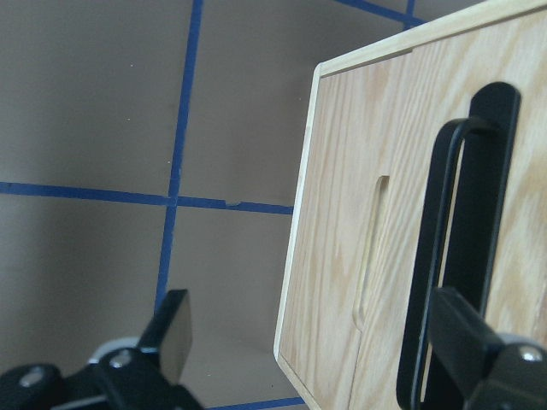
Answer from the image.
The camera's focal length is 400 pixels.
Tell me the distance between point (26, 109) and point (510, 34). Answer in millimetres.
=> 359
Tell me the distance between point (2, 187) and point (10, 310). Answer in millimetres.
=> 111
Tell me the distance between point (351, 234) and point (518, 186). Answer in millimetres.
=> 148
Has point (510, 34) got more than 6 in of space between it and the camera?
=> Yes.
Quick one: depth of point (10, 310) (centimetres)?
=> 35.6
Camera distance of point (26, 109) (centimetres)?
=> 33.5
